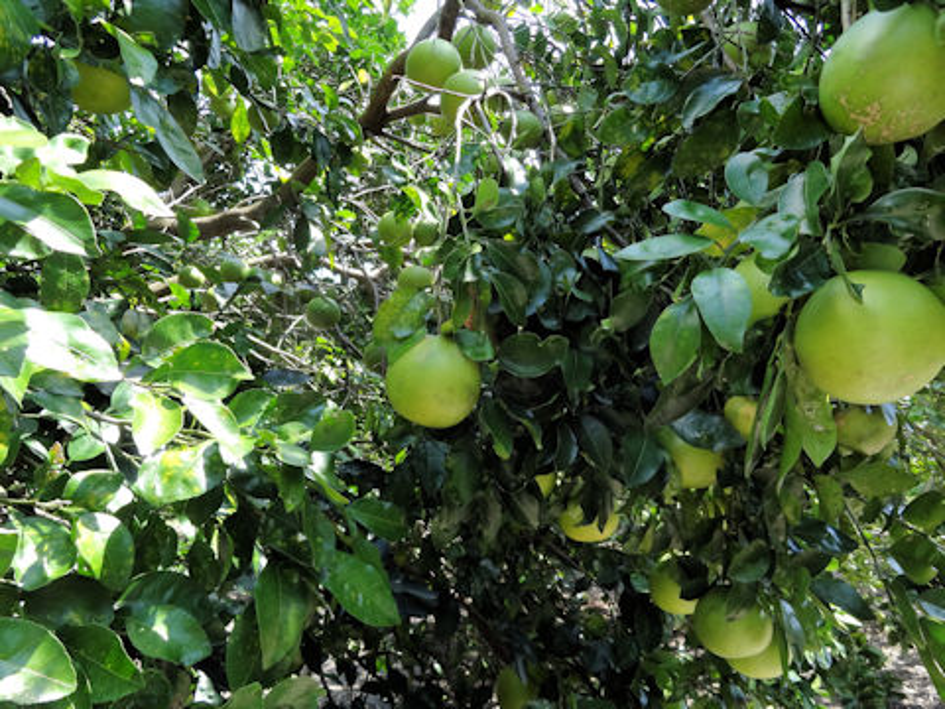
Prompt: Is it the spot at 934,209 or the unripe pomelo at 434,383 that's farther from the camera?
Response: unripe pomelo at 434,383

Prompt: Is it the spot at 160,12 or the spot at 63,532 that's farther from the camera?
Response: spot at 160,12

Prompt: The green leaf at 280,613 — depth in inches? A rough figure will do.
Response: 36

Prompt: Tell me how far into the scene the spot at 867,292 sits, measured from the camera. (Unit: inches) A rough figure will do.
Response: 33

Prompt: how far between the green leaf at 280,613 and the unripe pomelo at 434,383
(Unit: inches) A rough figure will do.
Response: 16

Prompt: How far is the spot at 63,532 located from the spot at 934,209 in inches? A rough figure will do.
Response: 36

